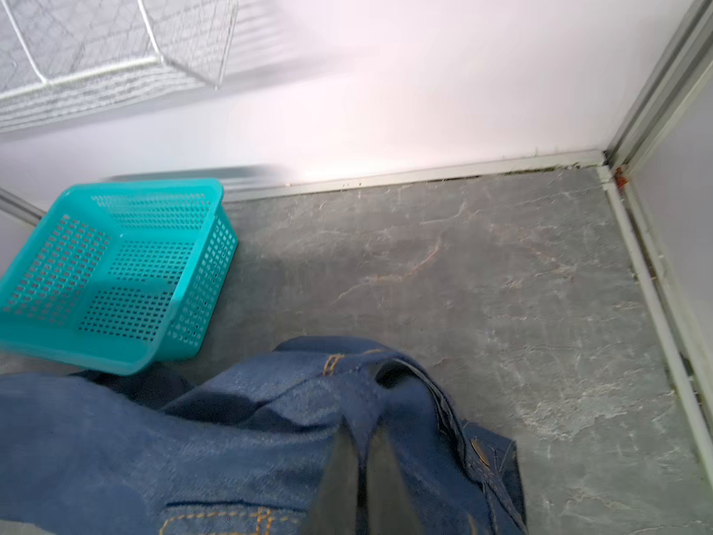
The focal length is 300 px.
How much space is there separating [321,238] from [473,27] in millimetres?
313

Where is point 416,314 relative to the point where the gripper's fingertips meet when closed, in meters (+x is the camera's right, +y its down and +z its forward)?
(0.078, 0.007, 0.291)

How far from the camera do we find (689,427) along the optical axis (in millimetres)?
283

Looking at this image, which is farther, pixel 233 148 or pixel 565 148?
pixel 233 148

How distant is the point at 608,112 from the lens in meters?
0.391

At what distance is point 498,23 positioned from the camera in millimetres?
318

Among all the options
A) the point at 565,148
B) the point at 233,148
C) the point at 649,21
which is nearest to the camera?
the point at 649,21

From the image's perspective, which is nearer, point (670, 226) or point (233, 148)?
point (670, 226)

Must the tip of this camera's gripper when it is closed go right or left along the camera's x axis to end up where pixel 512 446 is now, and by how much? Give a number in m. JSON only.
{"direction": "right", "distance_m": 0.159}

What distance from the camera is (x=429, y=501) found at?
0.108 m

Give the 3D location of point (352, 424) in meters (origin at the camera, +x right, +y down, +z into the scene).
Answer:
(-0.001, 0.040, 0.084)

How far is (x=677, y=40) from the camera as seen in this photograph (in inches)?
12.25

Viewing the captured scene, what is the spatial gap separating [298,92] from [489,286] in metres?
0.349

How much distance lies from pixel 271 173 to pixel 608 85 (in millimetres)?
497

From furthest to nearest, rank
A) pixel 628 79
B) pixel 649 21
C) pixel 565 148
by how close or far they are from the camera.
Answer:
1. pixel 565 148
2. pixel 628 79
3. pixel 649 21

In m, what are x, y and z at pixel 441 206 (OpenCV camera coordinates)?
(0.126, -0.085, 0.440)

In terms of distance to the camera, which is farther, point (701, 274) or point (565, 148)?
point (565, 148)

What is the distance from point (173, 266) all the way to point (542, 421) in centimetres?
57.0

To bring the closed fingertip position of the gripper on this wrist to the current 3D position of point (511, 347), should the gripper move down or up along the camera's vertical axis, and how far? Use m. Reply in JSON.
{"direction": "down", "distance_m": 0.037}

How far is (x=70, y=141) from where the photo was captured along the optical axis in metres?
0.508

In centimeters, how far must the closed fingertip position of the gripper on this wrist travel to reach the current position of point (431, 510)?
4.4

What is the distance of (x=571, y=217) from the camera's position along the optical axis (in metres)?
0.387

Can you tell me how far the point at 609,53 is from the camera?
1.097 ft

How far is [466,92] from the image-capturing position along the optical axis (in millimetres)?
384

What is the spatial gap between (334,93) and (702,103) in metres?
0.409

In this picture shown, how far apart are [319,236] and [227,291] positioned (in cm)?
16.8

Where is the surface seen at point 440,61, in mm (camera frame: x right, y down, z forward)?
(102, -233, 355)
